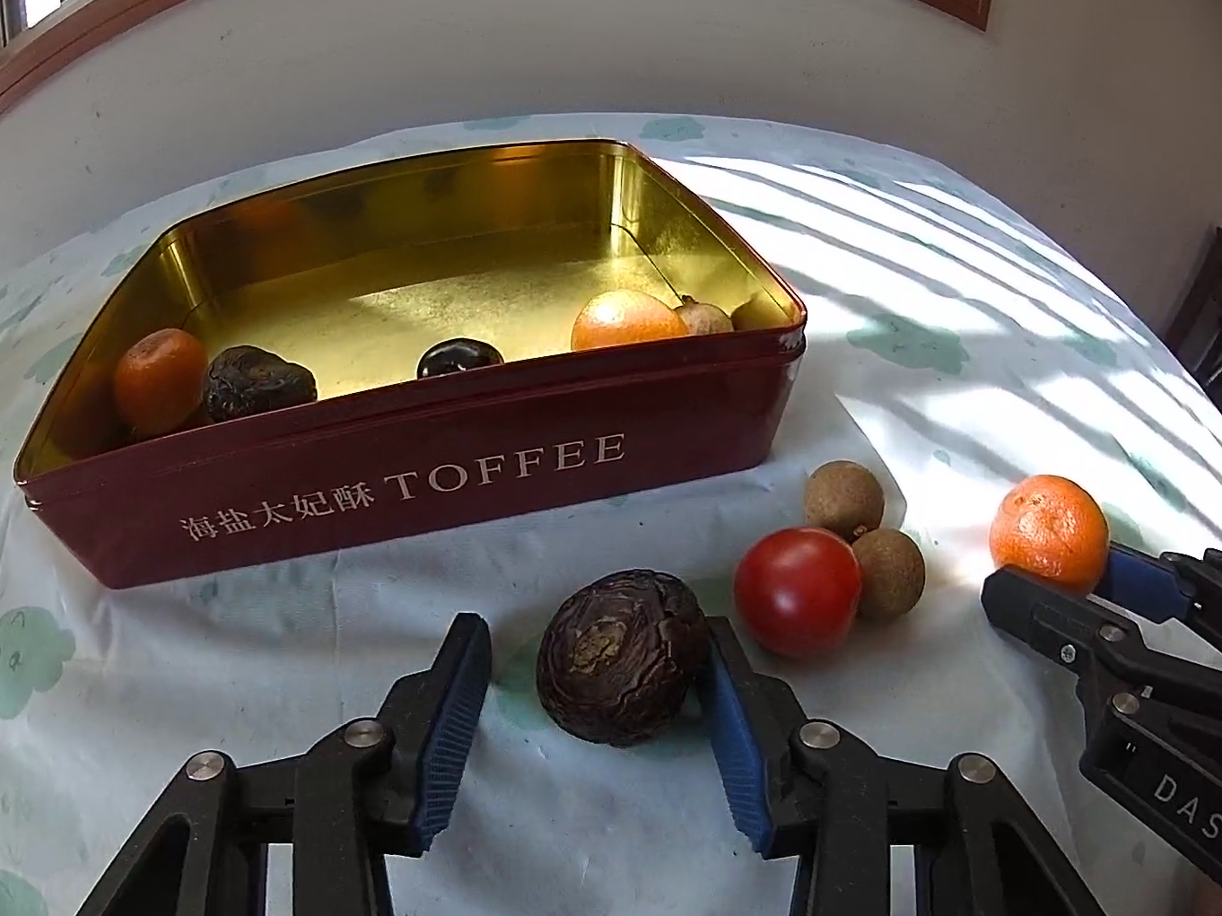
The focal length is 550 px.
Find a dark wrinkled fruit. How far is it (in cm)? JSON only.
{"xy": [621, 656], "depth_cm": 10.1}
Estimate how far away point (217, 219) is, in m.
0.201
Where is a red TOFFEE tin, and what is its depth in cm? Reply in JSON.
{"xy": [426, 497], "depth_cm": 13.6}
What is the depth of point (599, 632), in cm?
10.5
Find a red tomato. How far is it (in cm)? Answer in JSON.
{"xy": [798, 591], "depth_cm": 11.1}
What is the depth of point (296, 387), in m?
0.154
